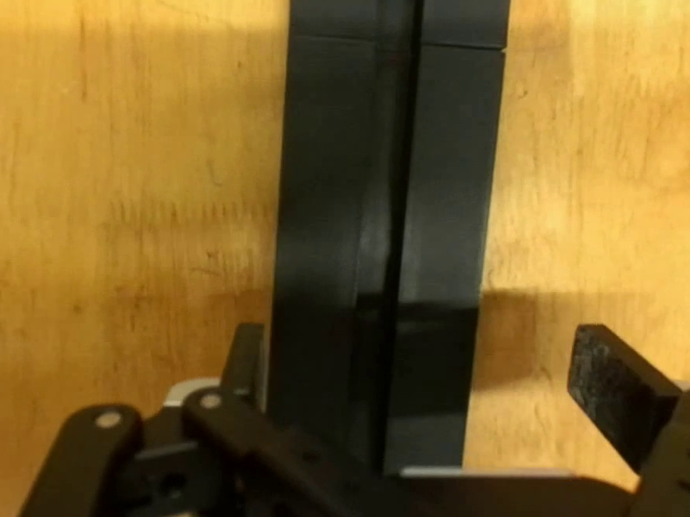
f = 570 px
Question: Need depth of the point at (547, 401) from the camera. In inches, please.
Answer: It's roughly 7.9 in from the lens.

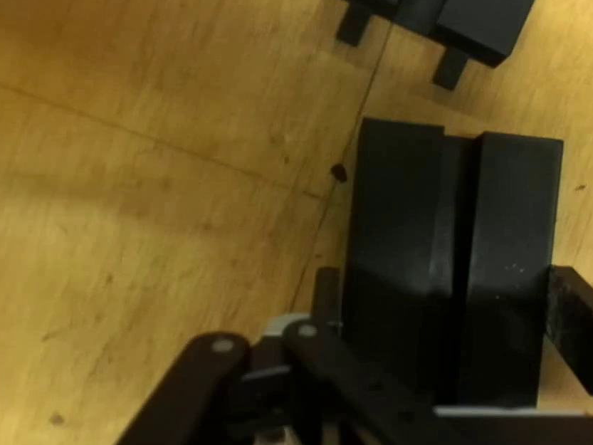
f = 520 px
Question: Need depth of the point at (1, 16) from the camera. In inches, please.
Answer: It's roughly 7.2 in from the lens.

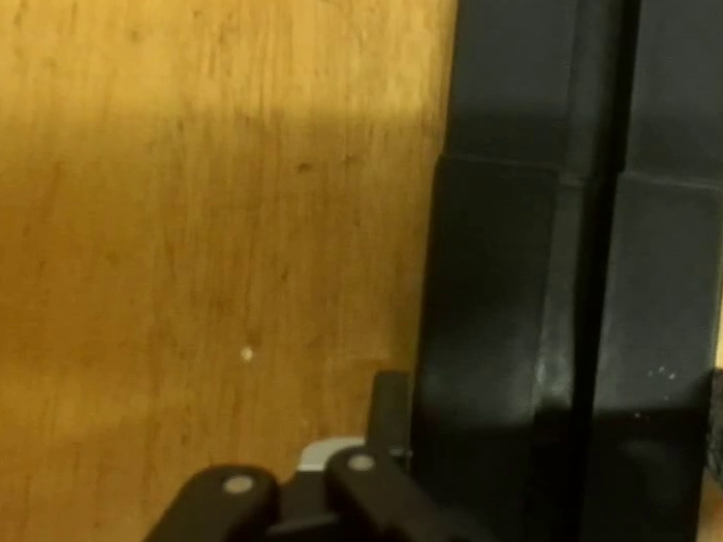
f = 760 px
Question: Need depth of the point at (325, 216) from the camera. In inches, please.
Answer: It's roughly 6.9 in from the lens.

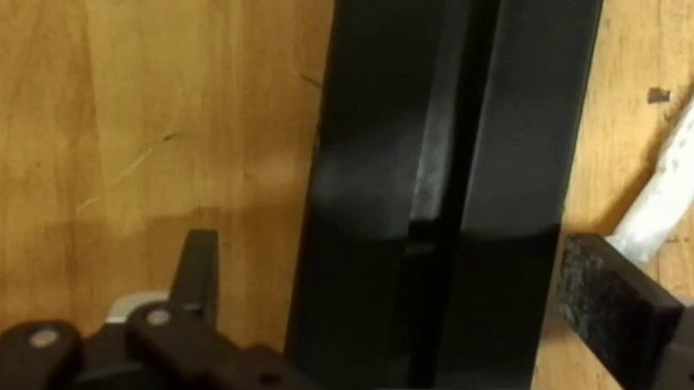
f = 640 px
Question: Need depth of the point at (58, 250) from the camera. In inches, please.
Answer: It's roughly 6.5 in from the lens.

